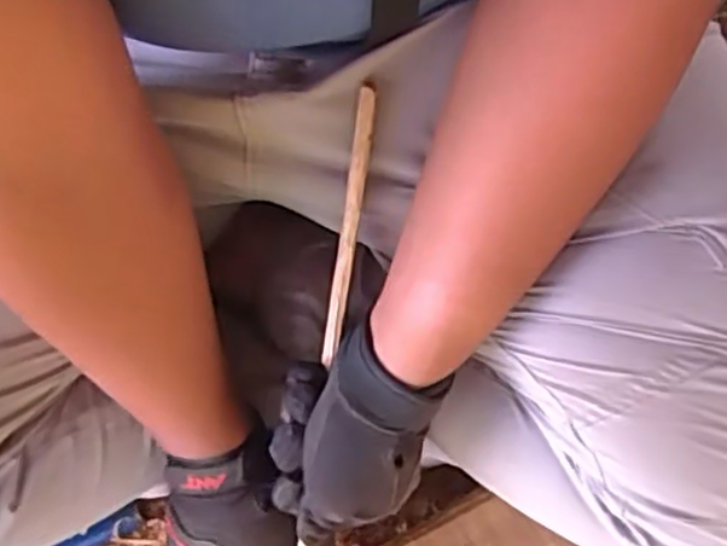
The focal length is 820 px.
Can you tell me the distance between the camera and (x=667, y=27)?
0.34 meters

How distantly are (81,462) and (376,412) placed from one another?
0.20m

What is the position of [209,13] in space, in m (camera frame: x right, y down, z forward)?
(-0.069, -0.118, 0.379)

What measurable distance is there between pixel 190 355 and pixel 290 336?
0.12m

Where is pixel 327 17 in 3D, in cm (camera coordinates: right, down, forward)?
(-1.5, -11.6, 37.4)

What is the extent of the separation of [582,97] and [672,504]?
0.20 m

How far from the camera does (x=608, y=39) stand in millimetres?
343

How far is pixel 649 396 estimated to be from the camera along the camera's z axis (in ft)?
1.27

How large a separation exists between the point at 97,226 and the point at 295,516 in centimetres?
22.4

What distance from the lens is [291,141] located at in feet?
1.41

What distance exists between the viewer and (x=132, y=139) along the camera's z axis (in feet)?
1.20

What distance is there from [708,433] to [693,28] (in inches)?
7.37

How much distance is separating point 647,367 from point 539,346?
0.05 meters

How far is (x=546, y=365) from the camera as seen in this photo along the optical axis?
40.9cm

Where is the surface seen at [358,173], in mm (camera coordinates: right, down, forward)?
(-2, -52, 429)

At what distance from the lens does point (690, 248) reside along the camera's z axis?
388 millimetres

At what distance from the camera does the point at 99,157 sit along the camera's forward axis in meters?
0.35

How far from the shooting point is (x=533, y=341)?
1.348ft
